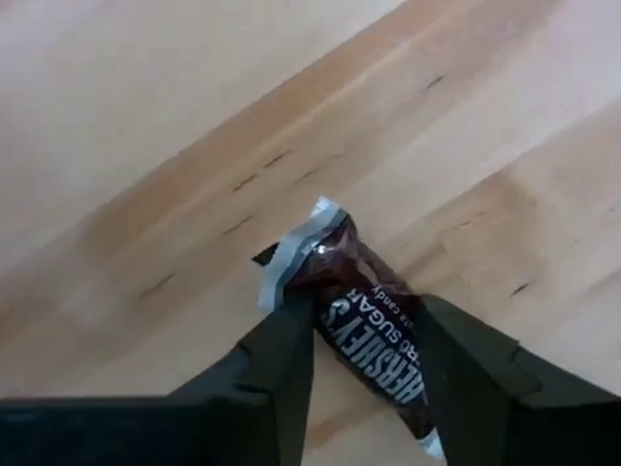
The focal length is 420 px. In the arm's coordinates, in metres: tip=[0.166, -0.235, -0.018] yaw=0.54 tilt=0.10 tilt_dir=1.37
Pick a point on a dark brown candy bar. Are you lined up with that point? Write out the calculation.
Dark brown candy bar: pixel (361, 338)
Going straight down, the gripper lands at: (365, 309)
Error right in the image ≈ -0.004 m
Error up in the image ≈ 0.000 m
Image right, in the arm's axes = (cos(yaw), sin(yaw)) = (cos(0.54), sin(0.54)) = (0.858, 0.514)
Image up, in the arm's axes = (-sin(yaw), cos(yaw)) = (-0.514, 0.858)
Move = error right · image right + error up · image up = -0.004 · (0.858, 0.514) + 0.000 · (-0.514, 0.858) = (-0.003, -0.002) m
Goal = tip + move = (0.166, -0.235) + (-0.003, -0.002) = (0.163, -0.237) m
Distance to move = √((-0.003)² + (-0.002)²) = 0.004 m
Lined up (within 0.02 m)? 0.004 < 0.02, so yes
